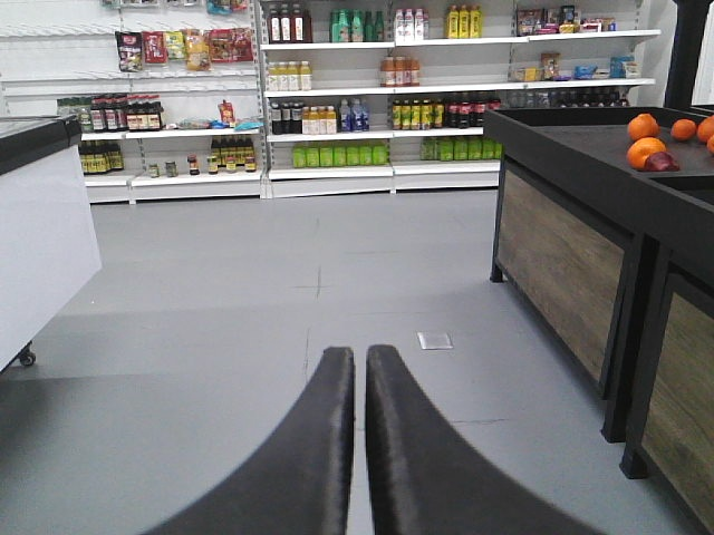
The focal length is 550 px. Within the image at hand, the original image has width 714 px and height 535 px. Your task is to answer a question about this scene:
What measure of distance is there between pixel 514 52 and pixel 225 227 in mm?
2418

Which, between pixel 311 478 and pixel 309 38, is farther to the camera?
pixel 309 38

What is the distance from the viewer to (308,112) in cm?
382.8

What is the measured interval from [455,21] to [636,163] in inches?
107.03

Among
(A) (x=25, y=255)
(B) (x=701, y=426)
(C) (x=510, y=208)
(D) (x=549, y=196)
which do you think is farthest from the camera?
(C) (x=510, y=208)

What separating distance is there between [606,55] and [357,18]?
73.25 inches

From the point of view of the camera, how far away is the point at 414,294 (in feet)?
7.771

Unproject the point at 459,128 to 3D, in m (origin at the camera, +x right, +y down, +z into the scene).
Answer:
(0.753, -0.861, 3.936)

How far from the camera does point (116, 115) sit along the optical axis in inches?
150.11

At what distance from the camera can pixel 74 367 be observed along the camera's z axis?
191.5 centimetres

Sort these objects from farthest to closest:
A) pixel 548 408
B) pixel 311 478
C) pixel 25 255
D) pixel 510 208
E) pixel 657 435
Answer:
pixel 510 208 > pixel 548 408 > pixel 25 255 > pixel 657 435 > pixel 311 478

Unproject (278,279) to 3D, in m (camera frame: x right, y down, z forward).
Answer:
(-0.352, 0.142, 2.580)

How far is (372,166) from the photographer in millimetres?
4040

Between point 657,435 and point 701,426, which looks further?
point 657,435

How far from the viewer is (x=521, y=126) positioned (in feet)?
5.999

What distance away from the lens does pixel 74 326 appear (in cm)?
220.5

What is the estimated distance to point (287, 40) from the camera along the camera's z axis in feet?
12.051

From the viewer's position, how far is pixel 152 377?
6.035 ft

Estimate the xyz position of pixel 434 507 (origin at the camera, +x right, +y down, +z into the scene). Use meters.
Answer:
(0.009, 0.029, 0.062)

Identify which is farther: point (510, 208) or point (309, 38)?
point (309, 38)

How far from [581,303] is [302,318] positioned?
3.476 ft

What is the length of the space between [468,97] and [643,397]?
3119mm

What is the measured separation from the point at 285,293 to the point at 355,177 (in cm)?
167.6
